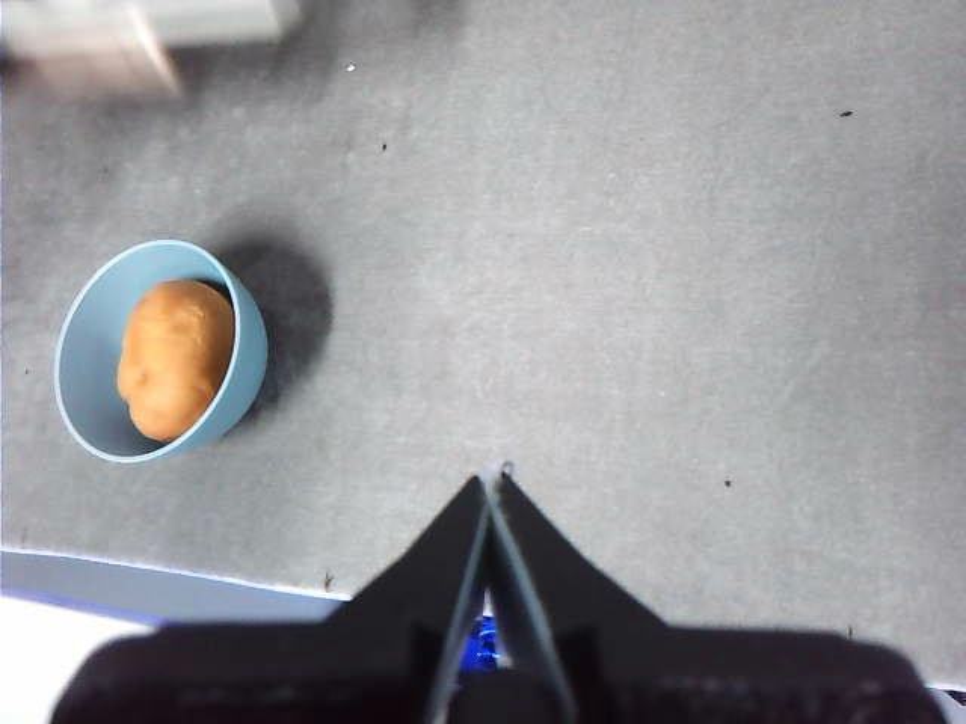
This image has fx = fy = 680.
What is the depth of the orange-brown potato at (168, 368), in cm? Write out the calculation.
Actual span ~ 8.7 cm
Edge pixels: (146, 436), (198, 283)
Apparent span = sqrt((198 - 146)**2 + (436 - 283)**2) = 162 px
Depth = focal length * actual span / apparent span = 680 * 8.7 / 162 = 36.5 cm
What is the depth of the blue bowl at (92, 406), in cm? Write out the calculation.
Actual span ~ 12.2 cm
Edge pixels: (55, 382), (260, 314)
Apparent span = sqrt((260 - 55)**2 + (382 - 314)**2) = 216 px
Depth = focal length * actual span / apparent span = 680 * 12.2 / 216 = 38.4 cm
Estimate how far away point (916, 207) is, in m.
0.312
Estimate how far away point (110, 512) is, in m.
0.417
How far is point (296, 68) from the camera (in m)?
0.443
